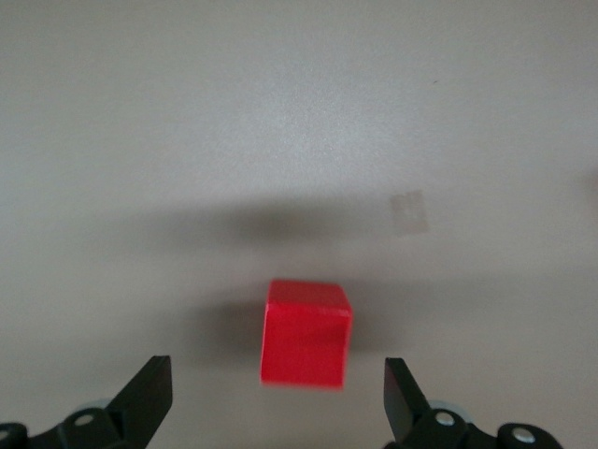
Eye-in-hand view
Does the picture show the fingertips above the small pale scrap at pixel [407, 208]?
No.
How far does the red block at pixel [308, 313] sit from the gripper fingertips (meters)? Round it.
Roughly 0.04 m.
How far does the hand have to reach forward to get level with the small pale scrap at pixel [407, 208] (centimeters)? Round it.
About 9 cm, forward only.
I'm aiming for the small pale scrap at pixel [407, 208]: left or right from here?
right
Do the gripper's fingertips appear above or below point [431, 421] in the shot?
In the shot, the gripper's fingertips are above point [431, 421].
